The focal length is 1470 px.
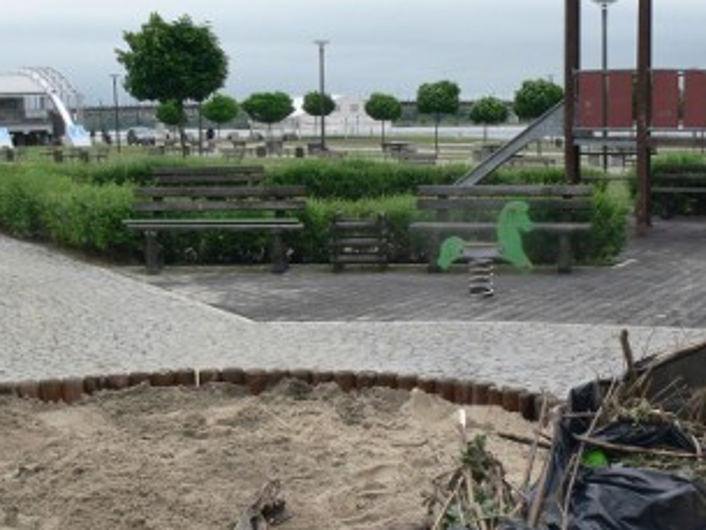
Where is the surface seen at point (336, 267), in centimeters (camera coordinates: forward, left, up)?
(1757, 19, -3)

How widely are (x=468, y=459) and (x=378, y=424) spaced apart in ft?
6.86

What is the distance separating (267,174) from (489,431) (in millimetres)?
17067

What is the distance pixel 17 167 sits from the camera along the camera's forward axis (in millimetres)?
25731

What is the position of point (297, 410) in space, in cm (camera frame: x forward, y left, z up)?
(756, 29, -75)

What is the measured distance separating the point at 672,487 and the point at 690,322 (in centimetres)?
836

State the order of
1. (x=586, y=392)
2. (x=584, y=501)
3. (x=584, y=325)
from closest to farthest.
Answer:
(x=584, y=501) < (x=586, y=392) < (x=584, y=325)

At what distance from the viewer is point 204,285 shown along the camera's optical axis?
16376 mm

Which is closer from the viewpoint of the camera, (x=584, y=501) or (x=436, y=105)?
(x=584, y=501)

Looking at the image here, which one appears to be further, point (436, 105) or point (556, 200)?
point (436, 105)

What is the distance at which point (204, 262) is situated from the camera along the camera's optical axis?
60.9 ft

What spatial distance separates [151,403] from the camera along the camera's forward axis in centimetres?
787

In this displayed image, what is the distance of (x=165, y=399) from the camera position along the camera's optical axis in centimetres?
798

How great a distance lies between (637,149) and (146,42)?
28.4 meters

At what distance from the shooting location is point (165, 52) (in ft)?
155

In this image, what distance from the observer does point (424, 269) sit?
1748 centimetres

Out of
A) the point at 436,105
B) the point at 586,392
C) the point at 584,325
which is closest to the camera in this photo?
the point at 586,392

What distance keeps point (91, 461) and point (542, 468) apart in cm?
221

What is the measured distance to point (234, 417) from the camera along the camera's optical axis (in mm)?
7471

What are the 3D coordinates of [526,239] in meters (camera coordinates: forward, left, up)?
(17.51, -2.06, 0.30)

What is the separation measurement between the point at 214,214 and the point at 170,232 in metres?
0.59

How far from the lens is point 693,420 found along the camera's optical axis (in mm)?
5676

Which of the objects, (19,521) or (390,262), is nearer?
(19,521)
